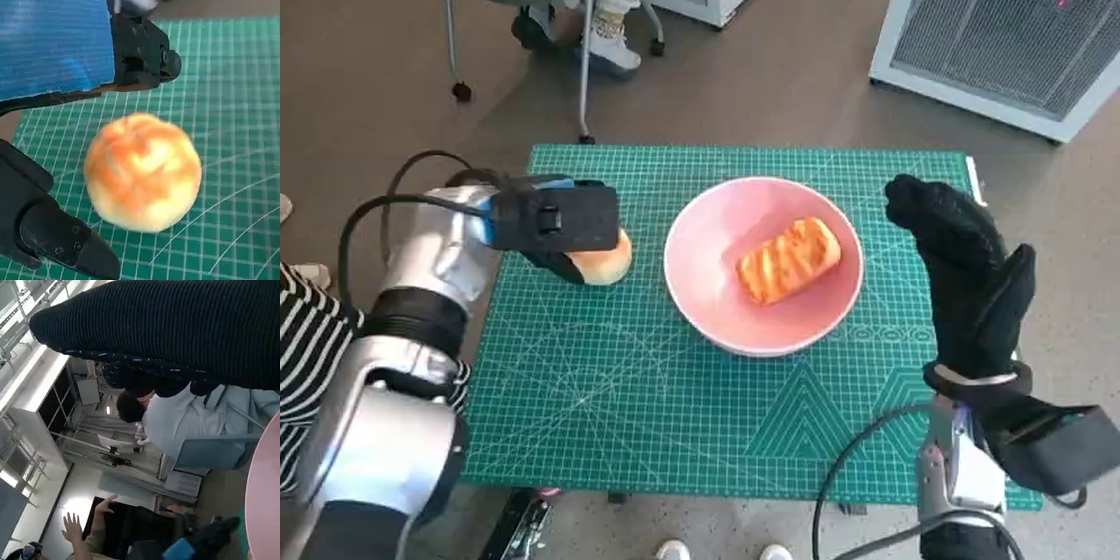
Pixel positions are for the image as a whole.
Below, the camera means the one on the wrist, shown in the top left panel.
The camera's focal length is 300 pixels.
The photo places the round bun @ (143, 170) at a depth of 17.3 cm.
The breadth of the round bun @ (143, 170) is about 7.3 cm.
